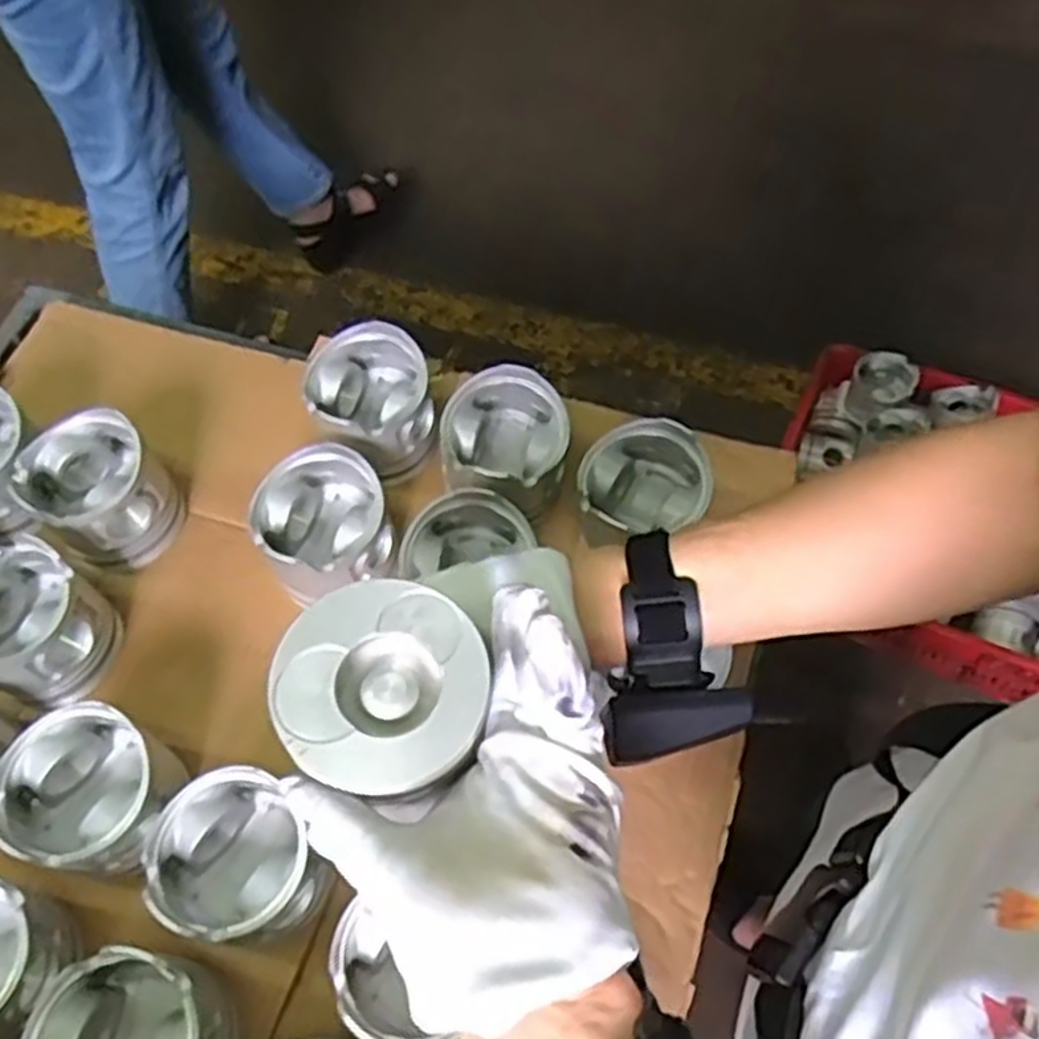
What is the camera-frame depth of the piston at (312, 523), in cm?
65.4
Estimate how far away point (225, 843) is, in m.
0.519
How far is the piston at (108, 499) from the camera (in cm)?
69.5
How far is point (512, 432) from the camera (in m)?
0.642
